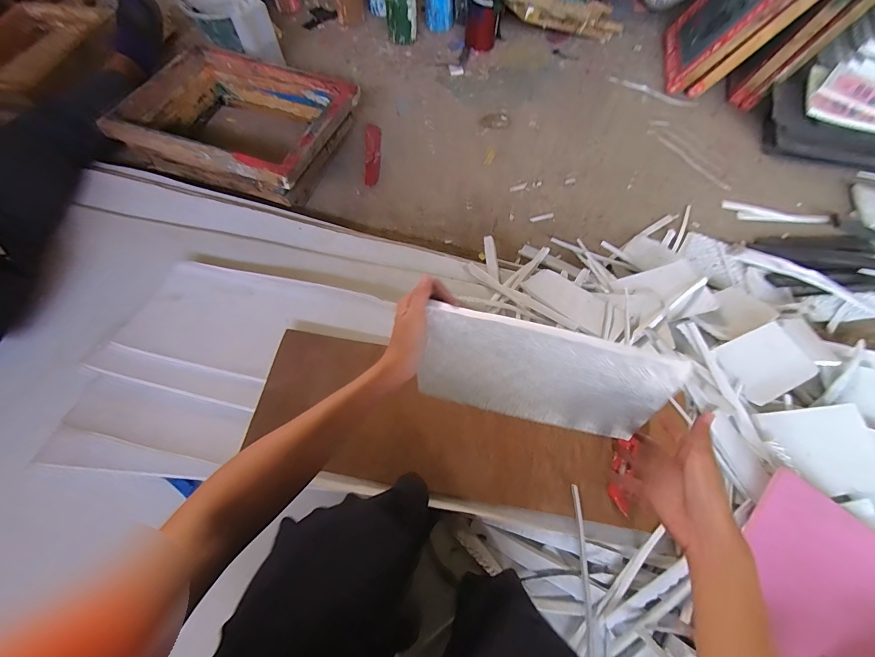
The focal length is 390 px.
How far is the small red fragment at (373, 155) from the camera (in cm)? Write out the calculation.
Endpoints: (372, 123), (372, 186)
Physical size ≈ 18.1 cm
Size in pixels = 186 - 123 = 63 px
Distance from the camera = focal length · physical size / size in pixels = 390 · 18.1 / 63 = 112.0 cm
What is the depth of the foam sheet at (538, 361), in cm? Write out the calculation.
Endpoints: (427, 328), (683, 387)
Physical size ≈ 29.9 cm
Size in pixels = √((683 - 427)² + (387 - 328)²) = 263 px
Distance from the camera = focal length · physical size / size in pixels = 390 · 29.9 / 263 = 44.3 cm
